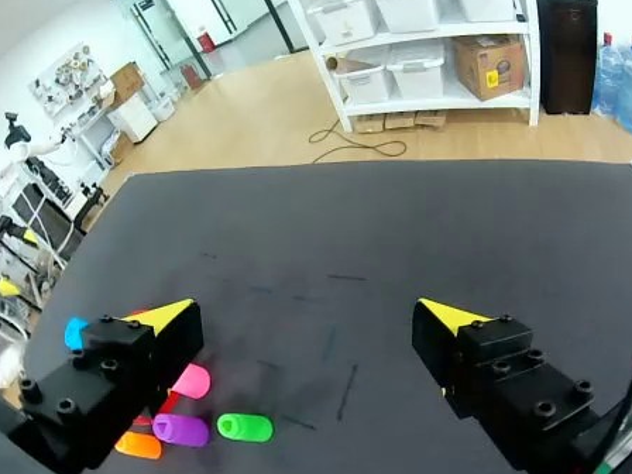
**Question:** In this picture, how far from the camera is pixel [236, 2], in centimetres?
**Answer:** 267.6

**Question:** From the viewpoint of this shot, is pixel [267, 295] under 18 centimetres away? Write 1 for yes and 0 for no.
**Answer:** 0

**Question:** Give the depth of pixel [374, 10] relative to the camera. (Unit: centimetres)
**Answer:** 105.8

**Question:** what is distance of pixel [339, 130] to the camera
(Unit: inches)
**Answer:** 68.6

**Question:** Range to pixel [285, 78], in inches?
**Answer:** 103.6

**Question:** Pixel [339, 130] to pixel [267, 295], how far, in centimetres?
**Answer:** 158.2

